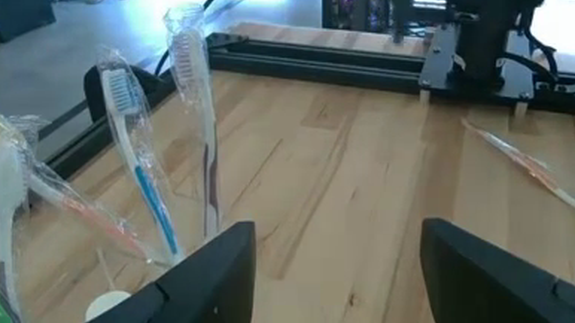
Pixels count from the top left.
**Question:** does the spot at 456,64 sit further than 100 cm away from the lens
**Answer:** No.

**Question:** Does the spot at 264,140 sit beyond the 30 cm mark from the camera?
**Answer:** Yes.

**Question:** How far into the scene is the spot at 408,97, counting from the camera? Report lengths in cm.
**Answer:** About 57.9 cm.

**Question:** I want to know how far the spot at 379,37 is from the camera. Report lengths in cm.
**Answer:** About 72.3 cm.

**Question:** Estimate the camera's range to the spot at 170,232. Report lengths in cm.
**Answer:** About 30.7 cm.

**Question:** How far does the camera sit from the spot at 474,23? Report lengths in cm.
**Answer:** About 52.0 cm.

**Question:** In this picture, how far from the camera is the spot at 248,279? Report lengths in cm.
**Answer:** About 9.5 cm.

